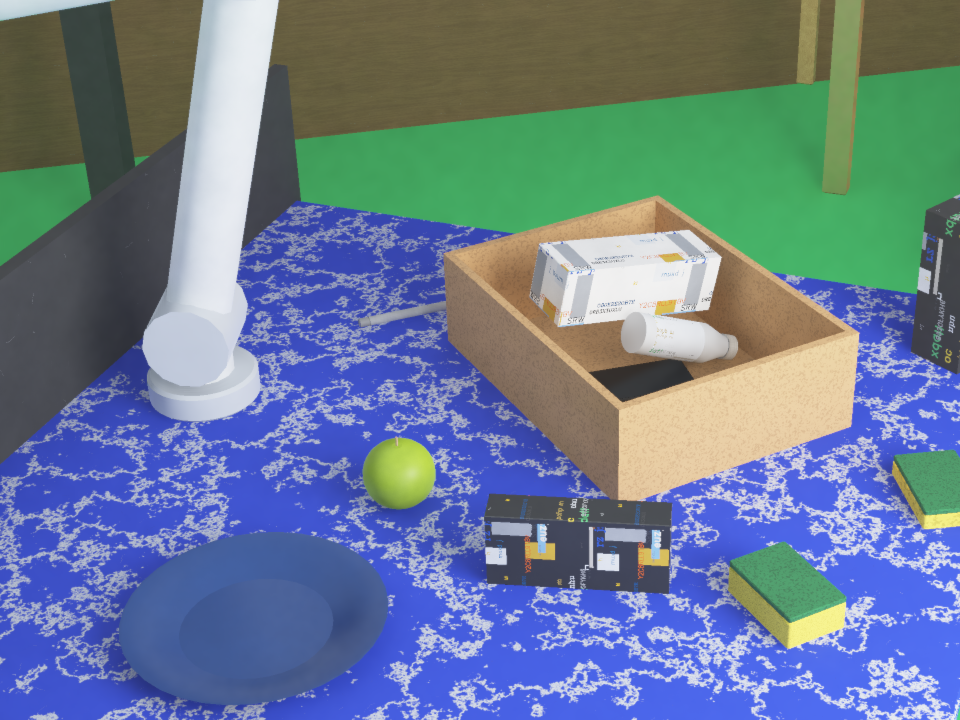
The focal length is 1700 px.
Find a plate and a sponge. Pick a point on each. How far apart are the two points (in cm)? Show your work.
Plate: pixel (253, 618), depth ≈ 162.9 cm
Sponge: pixel (786, 594), depth ≈ 157.7 cm
Difference across the image ≈ 50.3 cm
Depth difference = 162.9 - 157.7 = 5.2 cm
Total distance = sqrt(difference across the image^2 + depth difference^2) = sqrt(50.3^2 + 5.2^2) = 50.6 cm
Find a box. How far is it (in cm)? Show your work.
Pixel: (623, 277)
Opposite edges: (531, 286), (717, 269)
Span in pixels = sqrt((717 - 531)^2 + (286 - 269)^2) = 187 px
Real span ≈ 22.0 cm
Depth = focal length * real span / span in pixels = 1700 * 22.0 / 187 = 200.0 cm
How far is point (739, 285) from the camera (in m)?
1.991
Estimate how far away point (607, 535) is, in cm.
161.6
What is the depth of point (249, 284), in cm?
222.1
